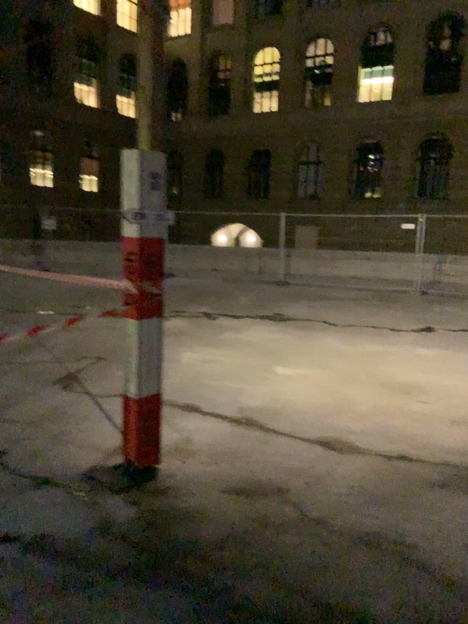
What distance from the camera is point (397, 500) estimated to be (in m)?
3.12

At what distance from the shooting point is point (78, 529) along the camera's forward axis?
107 inches

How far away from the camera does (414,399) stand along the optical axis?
475 centimetres

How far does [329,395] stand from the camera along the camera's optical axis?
4906 mm

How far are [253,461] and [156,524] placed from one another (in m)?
1.01

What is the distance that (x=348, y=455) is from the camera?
375cm

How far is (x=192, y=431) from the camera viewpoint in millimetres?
4113

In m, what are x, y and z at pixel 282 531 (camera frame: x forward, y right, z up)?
(2.74, 0.26, -1.19)

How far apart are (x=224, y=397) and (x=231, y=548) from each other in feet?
7.58

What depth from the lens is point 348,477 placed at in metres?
3.40

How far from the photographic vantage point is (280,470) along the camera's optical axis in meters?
3.48

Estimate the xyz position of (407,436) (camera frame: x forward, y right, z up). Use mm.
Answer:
(4059, 1352, -1019)

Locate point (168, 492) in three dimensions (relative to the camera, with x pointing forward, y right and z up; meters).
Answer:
(3.13, -0.39, -1.12)

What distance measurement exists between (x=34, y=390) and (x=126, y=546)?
277cm

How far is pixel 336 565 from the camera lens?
245cm

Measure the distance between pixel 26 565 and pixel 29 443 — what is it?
1.52 metres

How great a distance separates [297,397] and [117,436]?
1752mm
